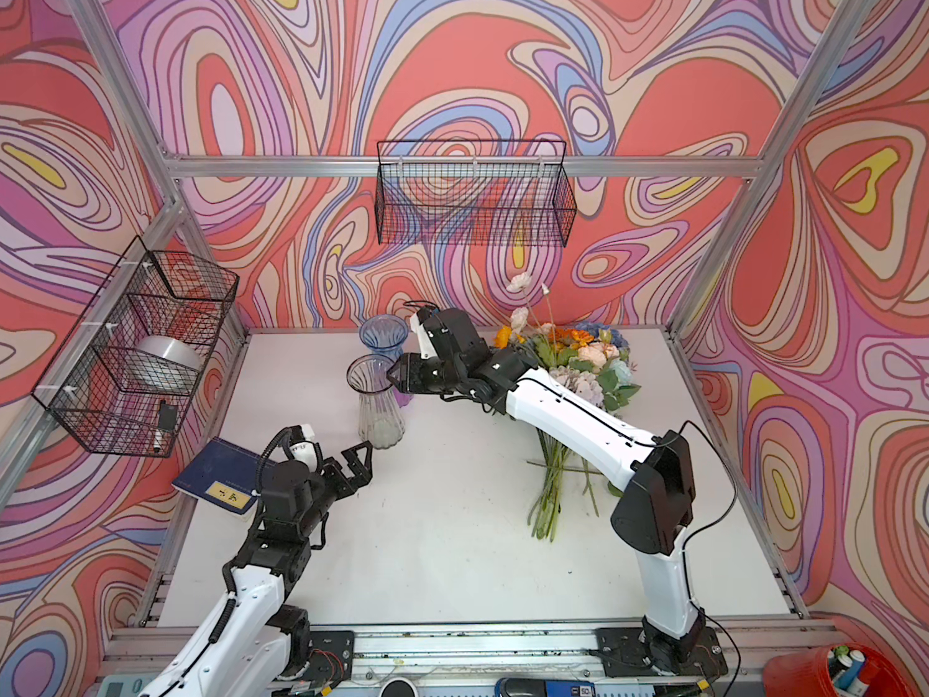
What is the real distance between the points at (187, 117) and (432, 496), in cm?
87.3
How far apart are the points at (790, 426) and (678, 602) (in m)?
0.49
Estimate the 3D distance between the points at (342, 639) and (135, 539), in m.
0.42
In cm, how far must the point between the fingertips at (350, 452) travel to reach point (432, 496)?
20.8
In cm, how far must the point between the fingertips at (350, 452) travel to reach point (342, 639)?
30.7
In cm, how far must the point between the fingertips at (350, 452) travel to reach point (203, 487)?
33.3
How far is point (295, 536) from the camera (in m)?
0.64
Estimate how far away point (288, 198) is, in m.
0.99
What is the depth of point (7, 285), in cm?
59.1
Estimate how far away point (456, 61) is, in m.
0.82
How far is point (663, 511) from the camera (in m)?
0.51
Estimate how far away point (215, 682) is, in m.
0.45
